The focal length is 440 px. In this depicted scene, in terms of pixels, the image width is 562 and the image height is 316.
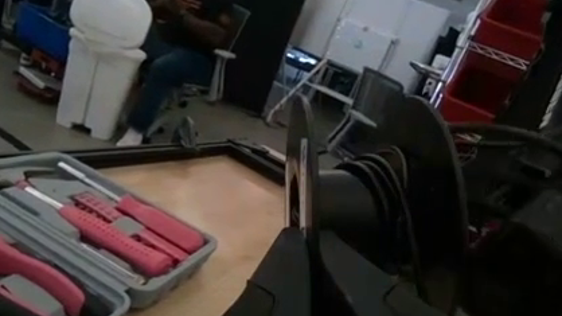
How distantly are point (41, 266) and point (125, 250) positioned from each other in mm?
68

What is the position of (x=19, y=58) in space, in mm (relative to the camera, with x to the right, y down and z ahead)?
(-2232, -848, 3694)

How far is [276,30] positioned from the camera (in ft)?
12.996

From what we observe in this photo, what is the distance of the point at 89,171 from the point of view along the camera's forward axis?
0.436 m

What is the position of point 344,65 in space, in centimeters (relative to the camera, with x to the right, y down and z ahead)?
(62.9, -91.5, 436.9)

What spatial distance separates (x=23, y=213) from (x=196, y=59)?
2612mm

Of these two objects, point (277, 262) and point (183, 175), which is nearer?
point (277, 262)

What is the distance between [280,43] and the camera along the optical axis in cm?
400.5

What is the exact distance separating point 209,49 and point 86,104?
845mm

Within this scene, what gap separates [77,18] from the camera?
2.520 m

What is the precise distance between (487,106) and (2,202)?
1.843 m

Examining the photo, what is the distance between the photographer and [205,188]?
22.80 inches

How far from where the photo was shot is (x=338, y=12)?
4.380 meters

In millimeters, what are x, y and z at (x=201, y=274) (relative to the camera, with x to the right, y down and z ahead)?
(-72, 106, 388)

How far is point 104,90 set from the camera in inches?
104.29

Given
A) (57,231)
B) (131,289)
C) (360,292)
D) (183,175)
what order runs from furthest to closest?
(183,175) > (57,231) > (131,289) > (360,292)

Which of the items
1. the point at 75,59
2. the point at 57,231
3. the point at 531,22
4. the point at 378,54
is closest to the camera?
the point at 57,231

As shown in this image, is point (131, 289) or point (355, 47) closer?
point (131, 289)

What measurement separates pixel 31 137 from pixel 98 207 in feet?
7.861

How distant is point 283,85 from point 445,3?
70.55 inches

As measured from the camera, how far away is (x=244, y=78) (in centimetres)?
394.2

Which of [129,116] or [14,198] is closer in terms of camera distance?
[14,198]

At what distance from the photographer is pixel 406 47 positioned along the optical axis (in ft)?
13.736
